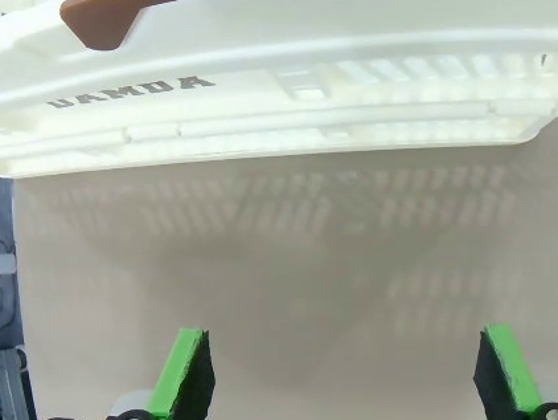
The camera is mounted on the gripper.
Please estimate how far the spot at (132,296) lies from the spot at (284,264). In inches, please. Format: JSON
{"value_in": 4.2}

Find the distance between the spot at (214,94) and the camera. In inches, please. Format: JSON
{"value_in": 7.1}

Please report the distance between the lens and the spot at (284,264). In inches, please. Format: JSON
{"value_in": 11.1}

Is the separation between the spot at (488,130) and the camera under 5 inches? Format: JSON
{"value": false}

